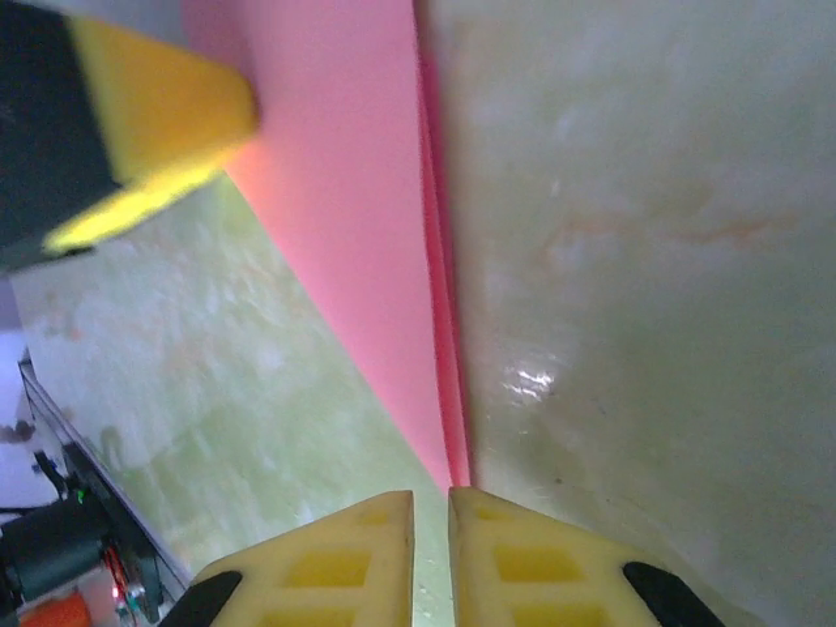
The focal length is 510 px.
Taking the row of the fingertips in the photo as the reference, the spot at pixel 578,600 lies below it.
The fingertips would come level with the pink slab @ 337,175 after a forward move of 5.3 centimetres.
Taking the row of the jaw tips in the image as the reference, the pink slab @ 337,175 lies above it.
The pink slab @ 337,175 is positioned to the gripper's left.
